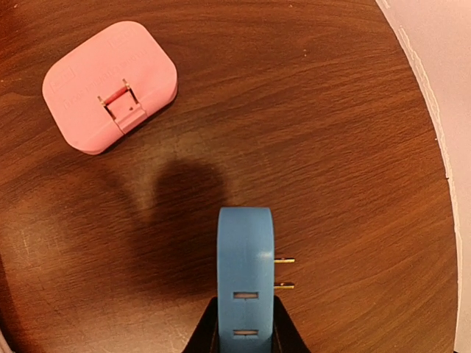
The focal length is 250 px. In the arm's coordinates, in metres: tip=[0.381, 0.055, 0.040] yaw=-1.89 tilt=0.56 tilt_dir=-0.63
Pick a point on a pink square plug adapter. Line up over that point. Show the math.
Pink square plug adapter: pixel (116, 79)
Where the gripper would land: (243, 308)
Offset right in the image ≈ -0.058 m
Offset up in the image ≈ 0.102 m
Image right, in the arm's axes = (cos(yaw), sin(yaw)) = (cos(-1.89), sin(-1.89)) = (-0.314, -0.949)
Image up, in the arm's axes = (-sin(yaw), cos(yaw)) = (0.949, -0.314)
Move = offset right · image right + offset up · image up = -0.058 · (-0.314, -0.949) + 0.102 · (0.949, -0.314) = (0.115, 0.023) m
Target = tip + move = (0.381, 0.055) + (0.115, 0.023) = (0.496, 0.078) m
Length of the move = √(0.115² + 0.023²) = 0.117 m
Lined up before moving (within 0.02 m)? 0.117 ≥ 0.02, so no
